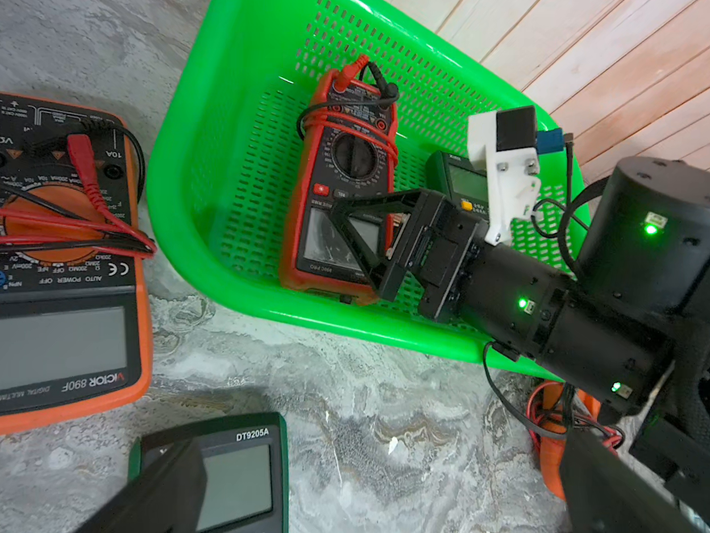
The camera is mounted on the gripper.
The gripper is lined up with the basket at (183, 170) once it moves 10.4 centimetres to the left and 2.6 centimetres up.
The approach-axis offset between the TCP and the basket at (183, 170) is 13.1 centimetres.
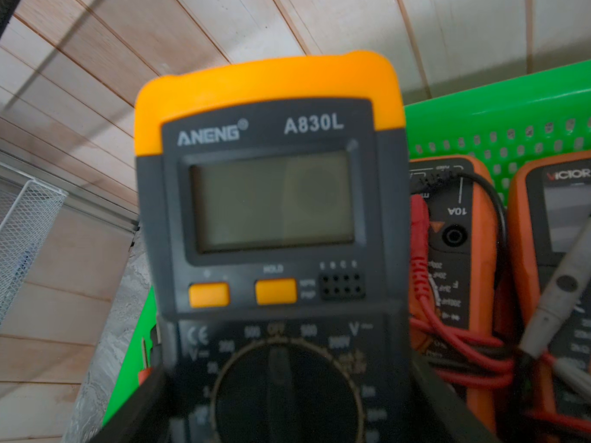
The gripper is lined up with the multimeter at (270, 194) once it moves 0.6 centimetres to the left and 6.0 centimetres up.
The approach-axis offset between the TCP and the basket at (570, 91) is 6.9 centimetres.
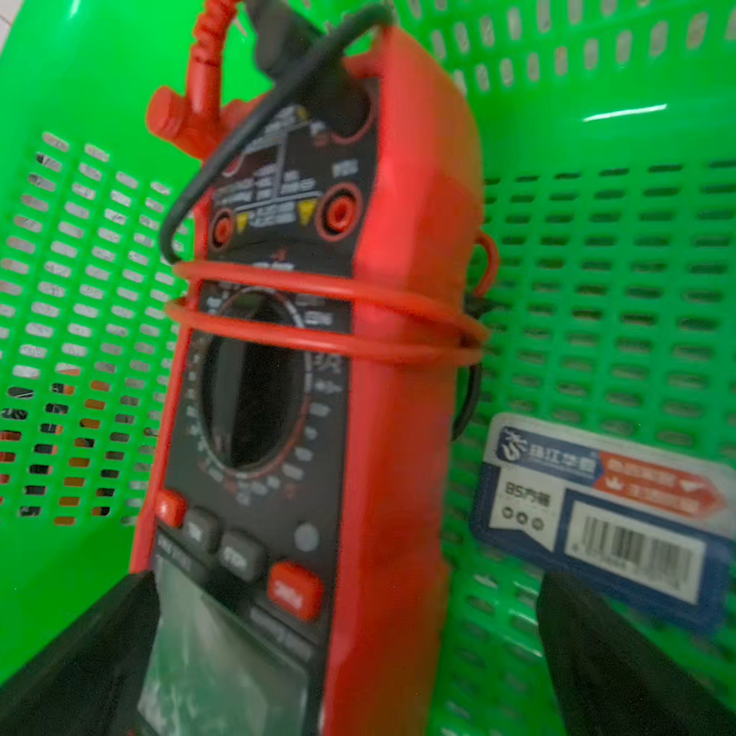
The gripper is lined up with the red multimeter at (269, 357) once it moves 1.8 centimetres to the left and 4.9 centimetres up.
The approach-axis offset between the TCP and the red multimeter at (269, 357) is 1.7 centimetres.
